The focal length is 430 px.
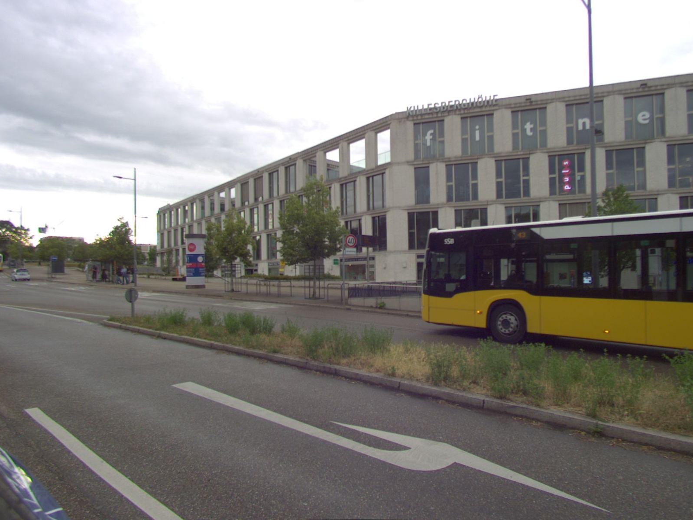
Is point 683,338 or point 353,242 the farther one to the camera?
point 353,242

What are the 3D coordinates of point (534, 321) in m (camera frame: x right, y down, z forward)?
(4.35, 1.38, 9.84)

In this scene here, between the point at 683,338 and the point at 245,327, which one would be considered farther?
the point at 245,327

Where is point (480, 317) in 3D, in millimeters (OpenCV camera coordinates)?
(3404, 1421, 10854)

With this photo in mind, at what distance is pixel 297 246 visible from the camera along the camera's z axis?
22.9m

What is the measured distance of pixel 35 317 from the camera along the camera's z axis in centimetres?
1417

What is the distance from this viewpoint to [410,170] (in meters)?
38.9

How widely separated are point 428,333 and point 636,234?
573 centimetres

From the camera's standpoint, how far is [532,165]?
116 feet

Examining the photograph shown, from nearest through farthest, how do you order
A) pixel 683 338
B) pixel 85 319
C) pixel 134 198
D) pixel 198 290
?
pixel 683 338
pixel 85 319
pixel 198 290
pixel 134 198

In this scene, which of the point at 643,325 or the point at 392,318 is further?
the point at 392,318

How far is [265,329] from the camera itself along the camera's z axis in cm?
952

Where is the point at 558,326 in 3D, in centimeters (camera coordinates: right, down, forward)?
(471, 144, 943)

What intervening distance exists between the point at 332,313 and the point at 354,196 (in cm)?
2797

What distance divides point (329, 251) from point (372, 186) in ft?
62.6

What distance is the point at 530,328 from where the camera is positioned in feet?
32.6

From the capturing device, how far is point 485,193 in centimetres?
3658

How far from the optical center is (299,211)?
74.8ft

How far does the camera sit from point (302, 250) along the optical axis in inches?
931

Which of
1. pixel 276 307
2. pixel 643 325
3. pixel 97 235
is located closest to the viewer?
pixel 643 325

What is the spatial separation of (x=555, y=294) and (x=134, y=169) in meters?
38.7

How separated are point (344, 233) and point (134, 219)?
78.2ft

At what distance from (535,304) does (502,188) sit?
2882cm
